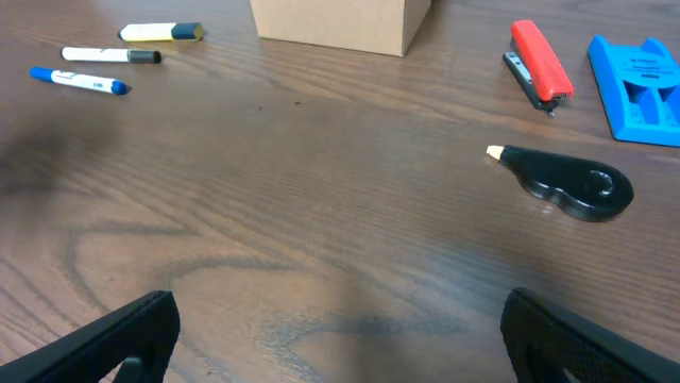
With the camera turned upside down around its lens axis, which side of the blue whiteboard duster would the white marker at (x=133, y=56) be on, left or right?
right
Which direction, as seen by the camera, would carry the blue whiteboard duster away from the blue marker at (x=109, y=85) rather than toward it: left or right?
right
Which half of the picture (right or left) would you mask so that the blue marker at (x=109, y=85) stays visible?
right
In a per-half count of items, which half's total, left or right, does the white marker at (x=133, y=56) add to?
left
